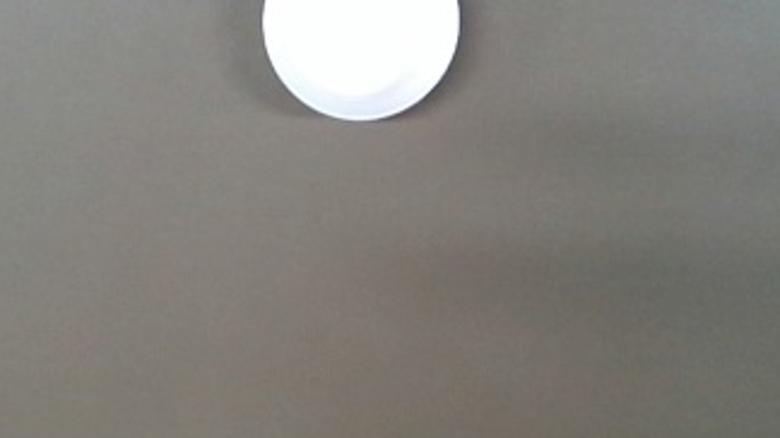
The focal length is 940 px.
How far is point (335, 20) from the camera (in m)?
0.61
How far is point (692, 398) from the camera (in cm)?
63.6
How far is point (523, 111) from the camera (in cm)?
61.5
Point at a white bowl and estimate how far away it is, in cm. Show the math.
Pixel: (362, 13)
Edge pixels: (263, 21), (458, 21)
Size in the image = 458 - 263 = 195 px
True size ≈ 12.2 cm
Distance from the camera = focal length · true size / size in the image = 940 · 12.2 / 195 = 58.8 cm
